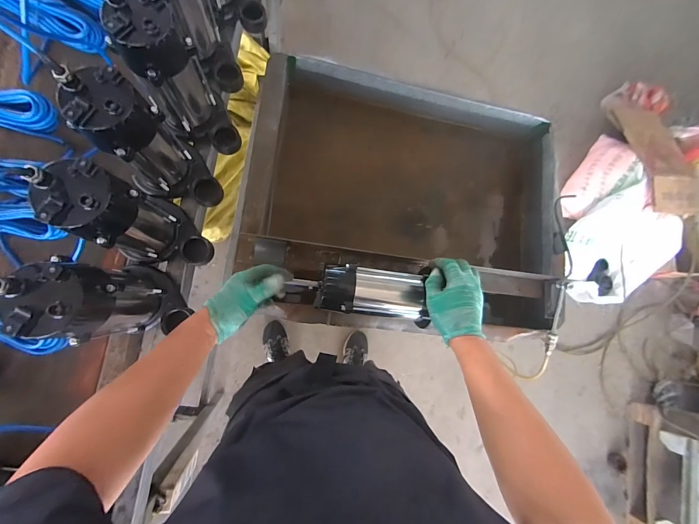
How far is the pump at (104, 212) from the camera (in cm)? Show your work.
Opposite edges: (17, 172), (214, 251)
Physical size ~ 32.7 cm
Size in pixels = sqrt((214 - 17)**2 + (251 - 172)**2) = 212 px
Focal length ~ 310 px
Depth = focal length * physical size / size in pixels = 310 * 32.7 / 212 = 47.8 cm
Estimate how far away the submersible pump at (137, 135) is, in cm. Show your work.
Opposite edges: (60, 65), (200, 204)
Physical size ~ 31.6 cm
Size in pixels = sqrt((200 - 60)**2 + (204 - 65)**2) = 197 px
Depth = focal length * physical size / size in pixels = 310 * 31.6 / 197 = 49.7 cm
